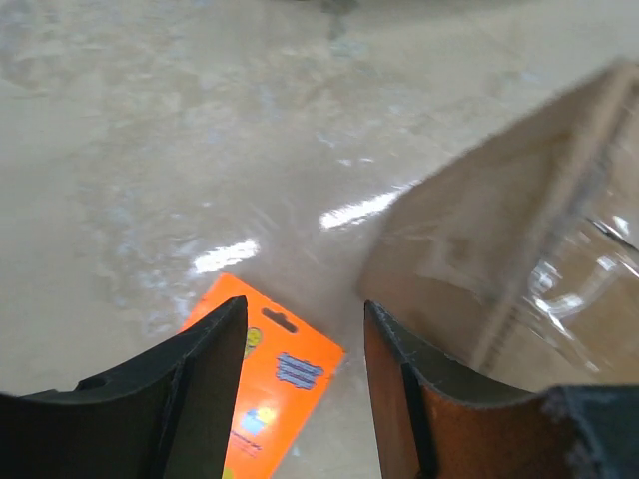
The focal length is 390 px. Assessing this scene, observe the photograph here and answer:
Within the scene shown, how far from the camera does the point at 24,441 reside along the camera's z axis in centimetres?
4.2

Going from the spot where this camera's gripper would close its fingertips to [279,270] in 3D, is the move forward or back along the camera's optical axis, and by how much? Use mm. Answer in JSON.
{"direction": "forward", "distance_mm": 157}

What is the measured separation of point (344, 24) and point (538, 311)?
304 mm

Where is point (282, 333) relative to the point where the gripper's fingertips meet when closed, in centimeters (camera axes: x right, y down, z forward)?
(-2.1, 3.6, 11.2)

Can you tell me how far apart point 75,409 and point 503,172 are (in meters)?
0.13

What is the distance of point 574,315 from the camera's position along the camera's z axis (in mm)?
94

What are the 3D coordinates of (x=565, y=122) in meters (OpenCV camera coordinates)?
(0.065, -0.033, 0.105)

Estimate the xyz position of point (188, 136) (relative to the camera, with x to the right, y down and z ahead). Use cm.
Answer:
(-11.0, -8.5, 30.8)

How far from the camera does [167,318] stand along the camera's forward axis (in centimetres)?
29.8

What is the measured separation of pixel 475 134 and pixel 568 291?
0.848 ft

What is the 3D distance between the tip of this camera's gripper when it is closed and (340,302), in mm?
161

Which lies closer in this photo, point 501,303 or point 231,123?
point 501,303

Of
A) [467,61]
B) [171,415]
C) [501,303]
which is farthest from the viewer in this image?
[467,61]

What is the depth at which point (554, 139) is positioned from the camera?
0.347 ft

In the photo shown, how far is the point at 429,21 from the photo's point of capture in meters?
0.33

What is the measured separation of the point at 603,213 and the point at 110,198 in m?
0.32

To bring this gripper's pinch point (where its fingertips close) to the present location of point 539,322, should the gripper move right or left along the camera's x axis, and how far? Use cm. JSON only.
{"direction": "right", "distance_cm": 6.1}

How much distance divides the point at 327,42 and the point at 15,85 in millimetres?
250

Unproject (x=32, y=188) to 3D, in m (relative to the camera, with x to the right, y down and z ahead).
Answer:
(-0.228, -0.043, 0.299)

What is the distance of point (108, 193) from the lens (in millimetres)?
302

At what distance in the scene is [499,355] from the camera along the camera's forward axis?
0.324 feet

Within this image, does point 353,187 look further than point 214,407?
Yes

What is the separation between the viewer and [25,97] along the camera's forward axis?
303mm

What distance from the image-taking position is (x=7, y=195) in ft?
0.98

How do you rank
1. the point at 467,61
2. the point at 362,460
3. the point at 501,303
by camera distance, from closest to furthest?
the point at 501,303
the point at 362,460
the point at 467,61

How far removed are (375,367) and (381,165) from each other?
8.94 inches
